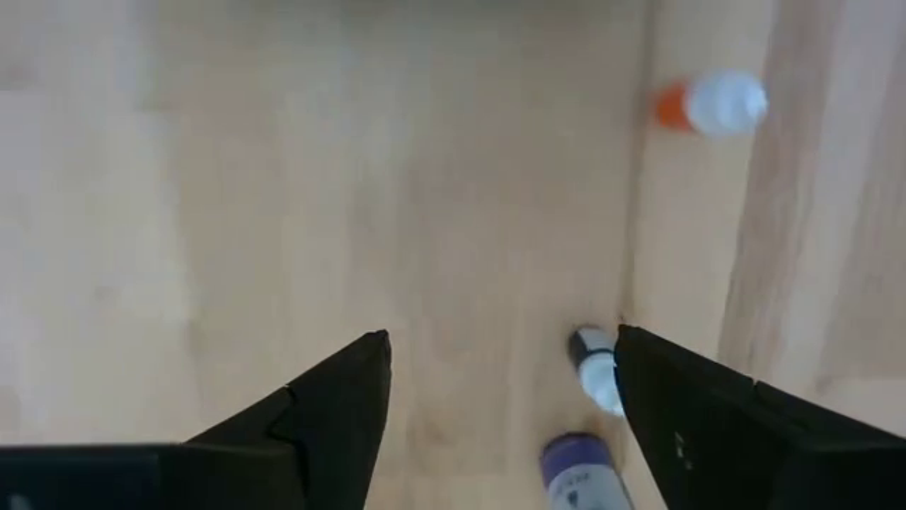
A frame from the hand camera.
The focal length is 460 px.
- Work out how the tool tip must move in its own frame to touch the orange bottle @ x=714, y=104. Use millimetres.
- 71 mm to the right; 52 mm up; 56 mm forward
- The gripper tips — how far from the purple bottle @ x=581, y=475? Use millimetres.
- roughly 110 mm
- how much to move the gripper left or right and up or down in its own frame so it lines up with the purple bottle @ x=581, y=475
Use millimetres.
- 40 mm to the right; 91 mm down
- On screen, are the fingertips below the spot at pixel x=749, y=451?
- no
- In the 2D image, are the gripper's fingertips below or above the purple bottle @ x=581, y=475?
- above
